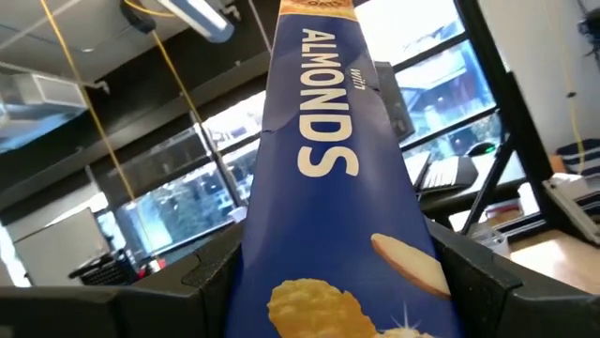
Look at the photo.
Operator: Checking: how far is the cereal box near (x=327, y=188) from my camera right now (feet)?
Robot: 0.3 feet
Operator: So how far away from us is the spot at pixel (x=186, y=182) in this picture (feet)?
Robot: 12.1 feet
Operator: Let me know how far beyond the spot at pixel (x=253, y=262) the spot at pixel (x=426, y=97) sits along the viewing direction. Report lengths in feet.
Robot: 11.0 feet
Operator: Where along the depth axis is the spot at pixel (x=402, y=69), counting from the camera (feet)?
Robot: 11.2 feet
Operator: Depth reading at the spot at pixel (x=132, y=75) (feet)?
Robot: 11.5 feet
